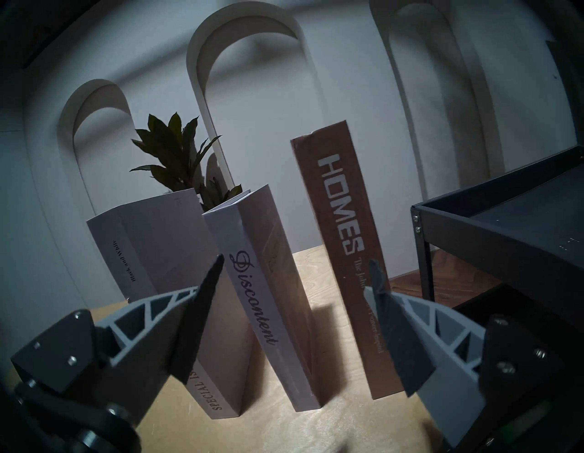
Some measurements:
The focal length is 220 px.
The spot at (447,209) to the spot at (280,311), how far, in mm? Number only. 354
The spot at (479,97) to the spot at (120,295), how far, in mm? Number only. 3381
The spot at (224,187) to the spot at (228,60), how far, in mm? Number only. 940
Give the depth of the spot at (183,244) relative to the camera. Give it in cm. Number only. 25.9
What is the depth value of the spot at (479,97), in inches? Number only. 56.0
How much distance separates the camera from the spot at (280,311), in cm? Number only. 19.2
